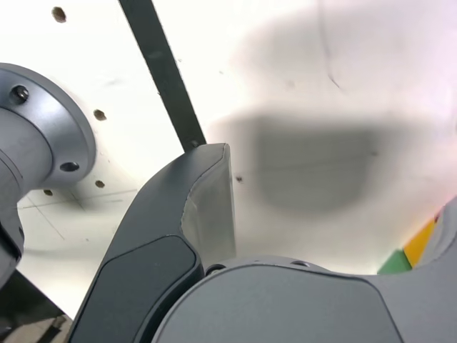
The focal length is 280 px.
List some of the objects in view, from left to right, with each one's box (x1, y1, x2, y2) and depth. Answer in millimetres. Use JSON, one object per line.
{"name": "black strip", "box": [119, 0, 206, 151], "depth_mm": 166}
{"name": "green block", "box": [378, 250, 412, 274], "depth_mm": 254}
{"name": "yellow block", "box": [403, 219, 435, 267], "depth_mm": 241}

